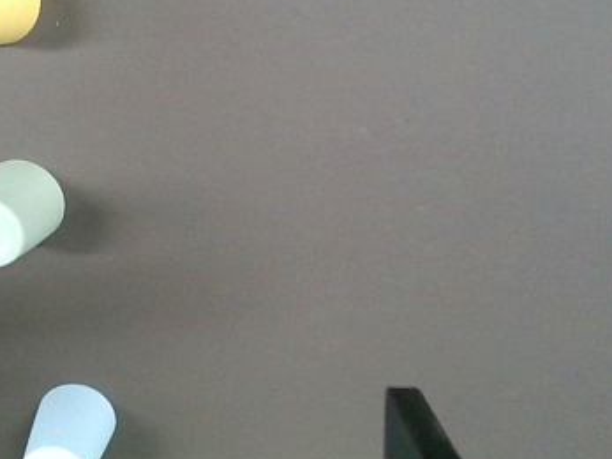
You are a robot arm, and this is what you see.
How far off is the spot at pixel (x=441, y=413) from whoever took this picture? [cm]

68.1 cm

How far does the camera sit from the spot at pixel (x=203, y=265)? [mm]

609 mm

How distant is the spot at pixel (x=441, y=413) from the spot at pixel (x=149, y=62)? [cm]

42.4 cm

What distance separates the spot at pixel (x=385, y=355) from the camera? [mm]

654 mm

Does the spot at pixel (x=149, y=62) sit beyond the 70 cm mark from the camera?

no

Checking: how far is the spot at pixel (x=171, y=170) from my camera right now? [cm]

57.5 cm

